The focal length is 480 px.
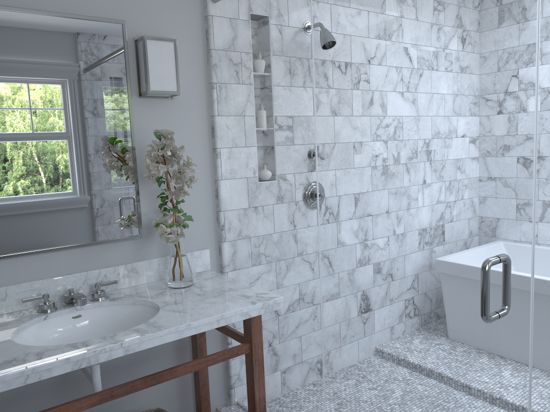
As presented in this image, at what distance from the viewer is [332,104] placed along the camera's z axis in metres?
5.16

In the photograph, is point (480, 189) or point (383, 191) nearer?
point (383, 191)

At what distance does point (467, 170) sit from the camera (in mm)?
5161

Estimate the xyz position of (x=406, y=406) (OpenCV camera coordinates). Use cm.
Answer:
(96, 146, 348)

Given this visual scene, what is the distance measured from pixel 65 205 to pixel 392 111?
394cm

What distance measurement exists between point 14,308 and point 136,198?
667 millimetres

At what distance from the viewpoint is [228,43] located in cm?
579

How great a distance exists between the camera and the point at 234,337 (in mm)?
2066

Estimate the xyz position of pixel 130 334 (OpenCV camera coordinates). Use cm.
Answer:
(-50, 44, 163)

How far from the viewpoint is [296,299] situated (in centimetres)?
440

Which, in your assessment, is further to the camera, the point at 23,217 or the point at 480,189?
the point at 480,189

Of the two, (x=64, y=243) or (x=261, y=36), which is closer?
(x=64, y=243)

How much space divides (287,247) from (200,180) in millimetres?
2319

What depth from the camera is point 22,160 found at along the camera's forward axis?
1902mm

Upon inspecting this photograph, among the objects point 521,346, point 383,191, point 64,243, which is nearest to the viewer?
point 64,243

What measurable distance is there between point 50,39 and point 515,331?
12.5 feet

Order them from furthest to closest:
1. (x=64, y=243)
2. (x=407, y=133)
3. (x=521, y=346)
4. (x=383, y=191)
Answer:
(x=407, y=133) > (x=383, y=191) > (x=521, y=346) > (x=64, y=243)

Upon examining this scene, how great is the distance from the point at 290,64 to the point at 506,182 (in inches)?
105

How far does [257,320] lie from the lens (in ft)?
6.35

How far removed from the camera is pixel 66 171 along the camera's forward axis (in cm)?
200

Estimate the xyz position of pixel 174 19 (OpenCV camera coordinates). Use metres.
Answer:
(-0.48, -0.89, 2.26)

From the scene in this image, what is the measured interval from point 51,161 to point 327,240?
9.79 feet

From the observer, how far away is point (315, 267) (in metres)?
4.45
